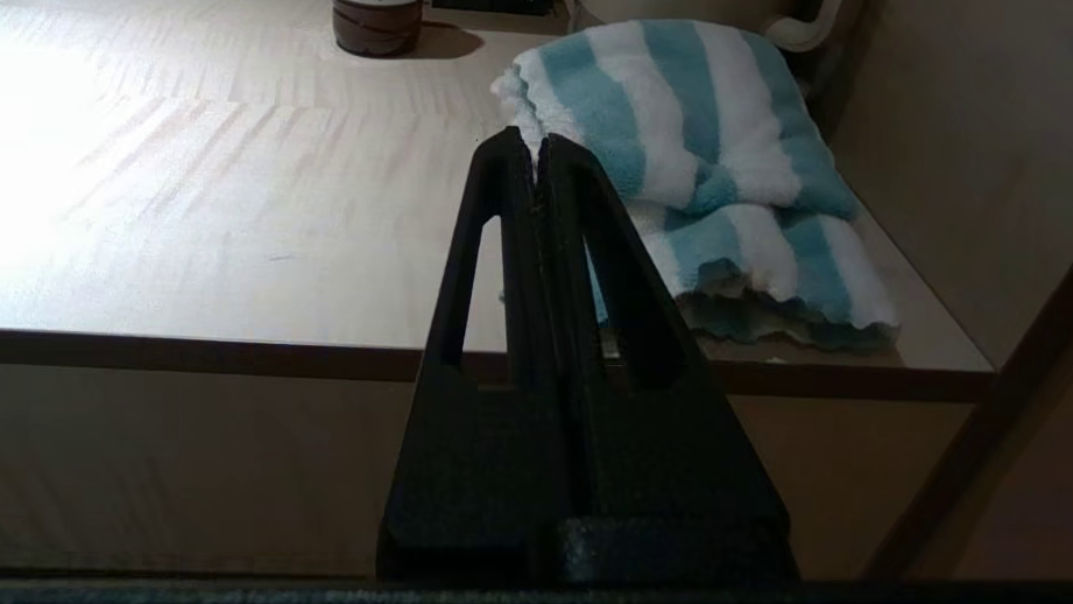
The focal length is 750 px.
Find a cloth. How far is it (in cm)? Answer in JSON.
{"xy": [666, 92], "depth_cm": 37.6}
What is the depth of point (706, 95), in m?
0.386
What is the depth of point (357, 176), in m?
0.403
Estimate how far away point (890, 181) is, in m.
0.405
